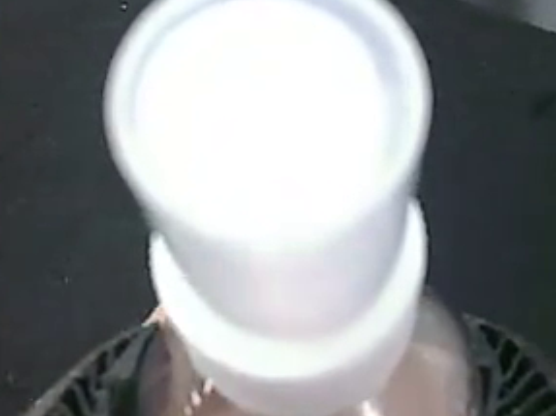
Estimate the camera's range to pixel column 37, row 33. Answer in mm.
298 millimetres.

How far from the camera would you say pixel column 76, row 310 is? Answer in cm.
22.4 centimetres.

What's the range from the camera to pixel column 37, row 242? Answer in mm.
239 millimetres.

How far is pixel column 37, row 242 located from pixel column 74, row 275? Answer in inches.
0.6 inches.

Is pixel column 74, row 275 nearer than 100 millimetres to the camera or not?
No.

